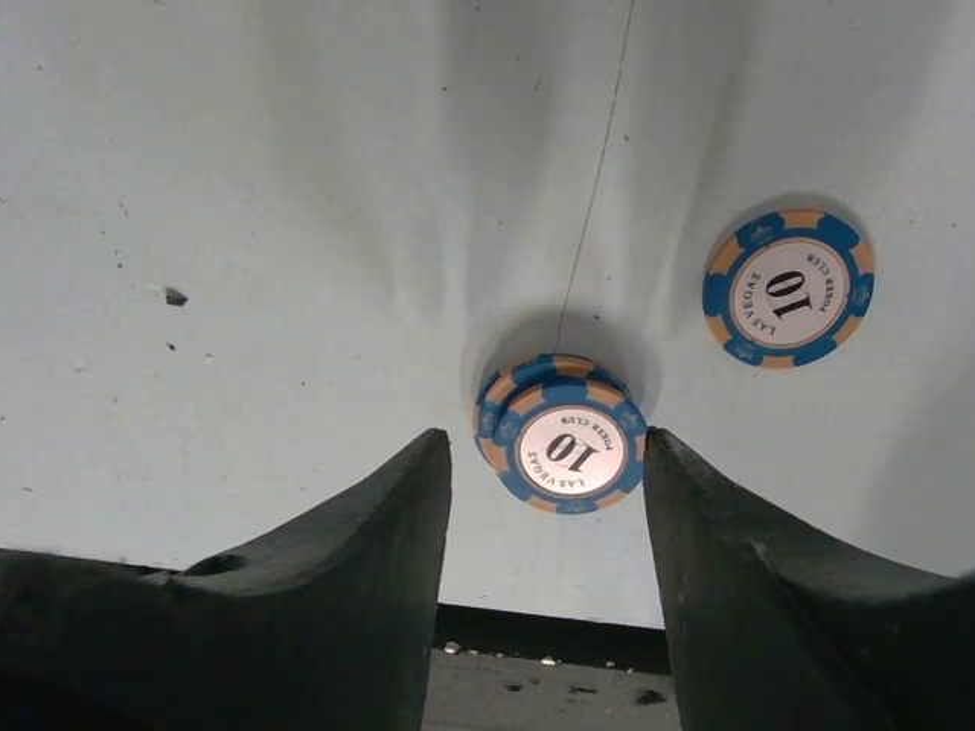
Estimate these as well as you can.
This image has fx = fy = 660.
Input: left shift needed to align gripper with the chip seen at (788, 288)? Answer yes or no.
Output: no
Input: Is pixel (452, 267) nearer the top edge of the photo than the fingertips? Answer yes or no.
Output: yes
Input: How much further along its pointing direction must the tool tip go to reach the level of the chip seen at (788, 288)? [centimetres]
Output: 3.2 centimeters
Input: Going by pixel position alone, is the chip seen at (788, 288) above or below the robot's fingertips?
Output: above
